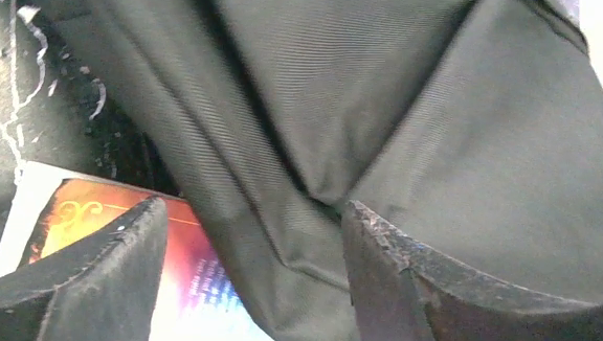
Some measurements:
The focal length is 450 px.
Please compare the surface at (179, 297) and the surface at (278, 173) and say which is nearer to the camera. surface at (278, 173)
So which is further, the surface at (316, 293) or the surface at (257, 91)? surface at (316, 293)
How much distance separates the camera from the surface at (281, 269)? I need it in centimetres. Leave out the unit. 17.3
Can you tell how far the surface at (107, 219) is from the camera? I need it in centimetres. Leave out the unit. 17.7
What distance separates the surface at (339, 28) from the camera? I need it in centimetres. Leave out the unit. 17.7
